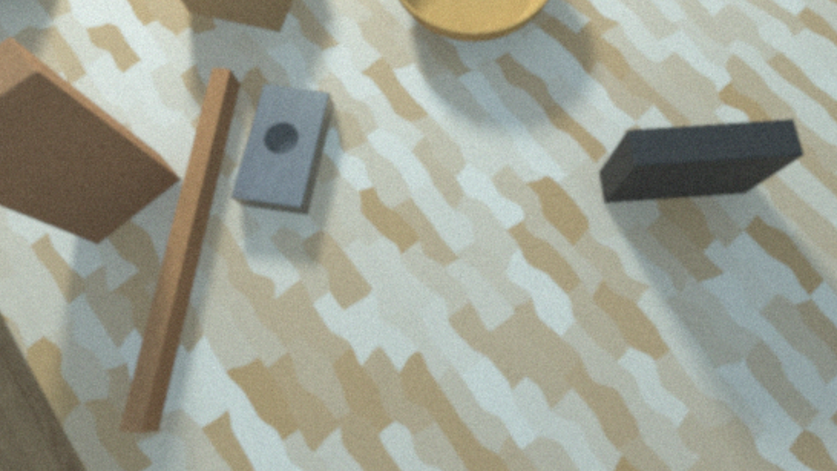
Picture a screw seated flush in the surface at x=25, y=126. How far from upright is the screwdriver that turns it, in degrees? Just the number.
90
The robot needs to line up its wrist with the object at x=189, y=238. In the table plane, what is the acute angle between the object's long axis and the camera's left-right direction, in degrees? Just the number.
84
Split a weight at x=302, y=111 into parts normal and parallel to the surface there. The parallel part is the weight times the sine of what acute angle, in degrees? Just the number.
0
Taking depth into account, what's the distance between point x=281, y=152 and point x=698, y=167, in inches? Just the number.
10.7
